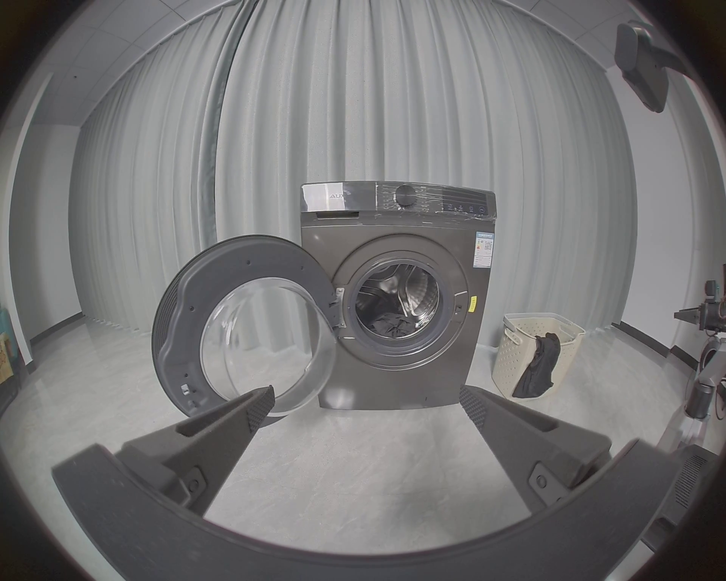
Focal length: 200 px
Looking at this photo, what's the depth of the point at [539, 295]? approximately 102.1 cm
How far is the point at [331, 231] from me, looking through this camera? approximately 53.8 cm
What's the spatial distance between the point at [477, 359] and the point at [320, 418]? approximately 92.5 cm
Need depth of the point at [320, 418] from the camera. approximately 69.4 cm
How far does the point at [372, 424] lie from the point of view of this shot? approximately 67.3 cm
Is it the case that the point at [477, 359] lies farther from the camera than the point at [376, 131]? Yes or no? yes
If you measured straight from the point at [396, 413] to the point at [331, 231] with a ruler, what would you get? approximately 74.0 cm
